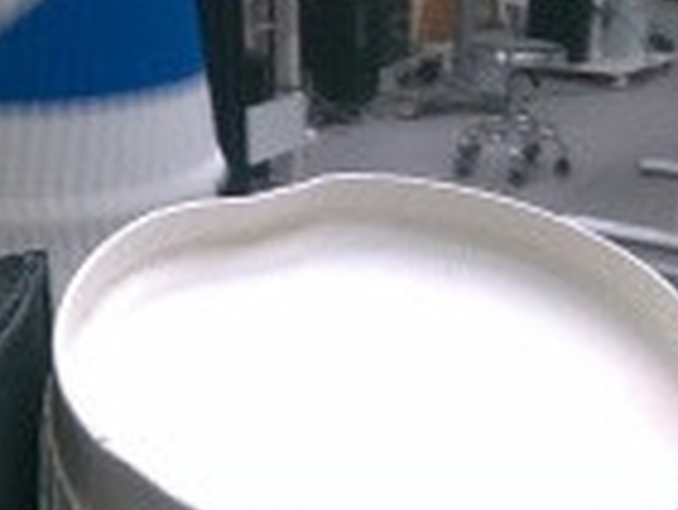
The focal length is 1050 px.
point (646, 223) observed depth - 308 centimeters
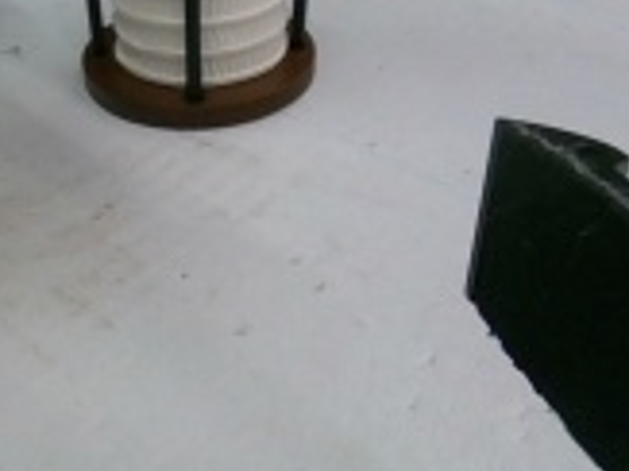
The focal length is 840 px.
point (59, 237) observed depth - 29 centimeters
